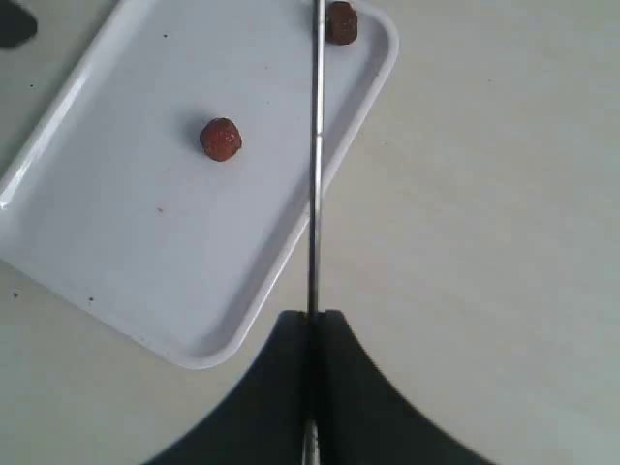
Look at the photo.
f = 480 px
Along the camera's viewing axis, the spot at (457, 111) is 31.0 cm out.
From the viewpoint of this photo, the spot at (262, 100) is 32.6 cm away.
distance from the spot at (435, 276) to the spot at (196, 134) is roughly 18.2 cm
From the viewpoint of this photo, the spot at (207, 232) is 30.9 cm away.
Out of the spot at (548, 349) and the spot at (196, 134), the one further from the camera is the spot at (196, 134).
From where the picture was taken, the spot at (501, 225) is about 29.1 cm away.
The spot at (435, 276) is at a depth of 28.9 cm.
